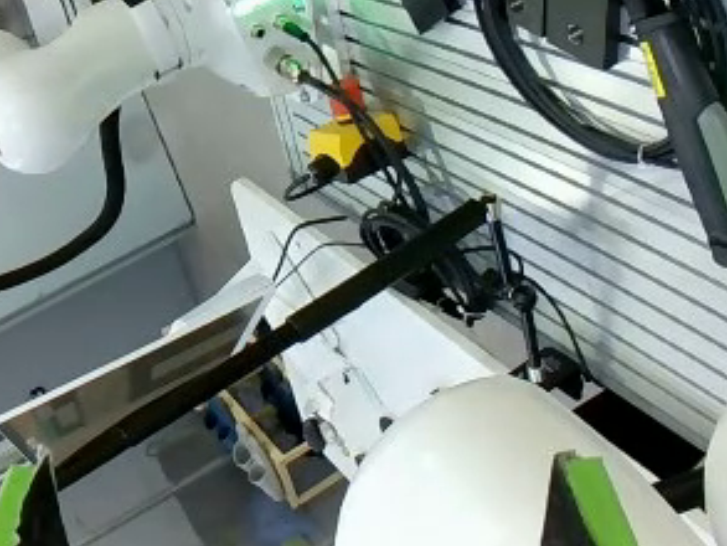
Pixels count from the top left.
Prompt: Pick the farther one: the spot at pixel 177,232 or the cabled wall panel @ 601,8. Answer in a sentence.
Response: Depth comparison of the spot at pixel 177,232 and the cabled wall panel @ 601,8: the farther is the spot at pixel 177,232.

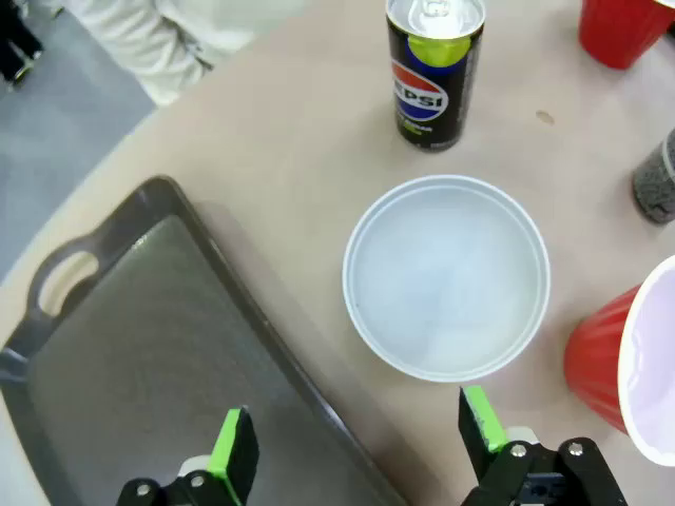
Prompt: Pick the farther one: the bowl @ 446,277 or the can @ 435,73. Answer in a sentence.
Response: Depth comparison of the bowl @ 446,277 and the can @ 435,73: the farther is the bowl.

